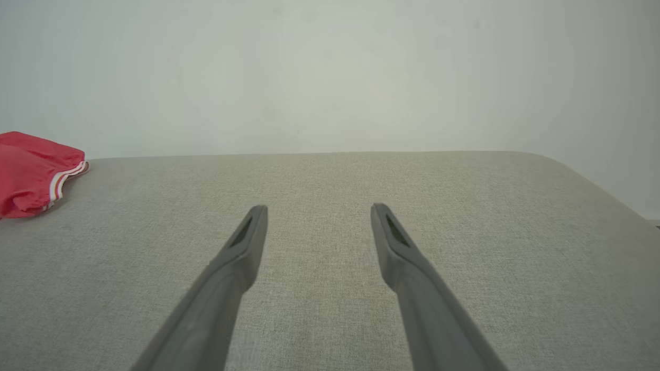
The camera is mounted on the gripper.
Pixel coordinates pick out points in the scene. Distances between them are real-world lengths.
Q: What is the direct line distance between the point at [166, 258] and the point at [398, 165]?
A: Approx. 33.7 cm.
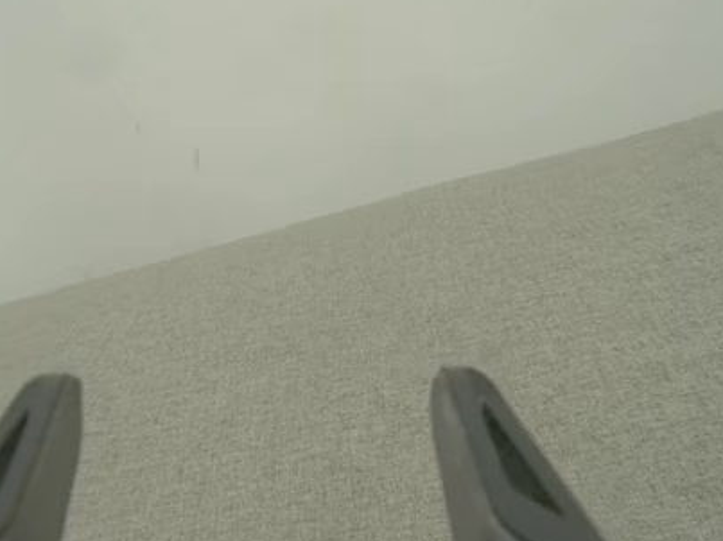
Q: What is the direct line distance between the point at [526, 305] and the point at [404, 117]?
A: Approx. 33.7 cm.
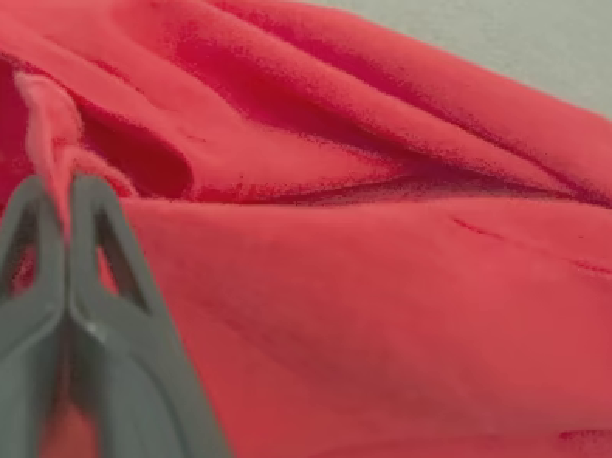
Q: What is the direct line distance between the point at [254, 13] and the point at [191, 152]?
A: Approx. 5.9 cm.
